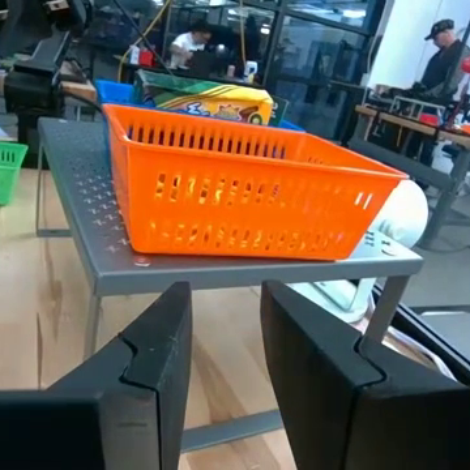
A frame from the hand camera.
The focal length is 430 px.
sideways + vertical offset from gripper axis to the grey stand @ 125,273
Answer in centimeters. 4.2 cm left, 3.0 cm down
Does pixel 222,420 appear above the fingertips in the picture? no
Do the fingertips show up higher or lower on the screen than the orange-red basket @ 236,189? lower
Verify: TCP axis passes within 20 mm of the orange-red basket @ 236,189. yes
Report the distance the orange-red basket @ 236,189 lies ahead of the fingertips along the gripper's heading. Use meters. around 0.106 m
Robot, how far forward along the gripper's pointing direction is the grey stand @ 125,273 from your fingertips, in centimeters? around 8.1 cm
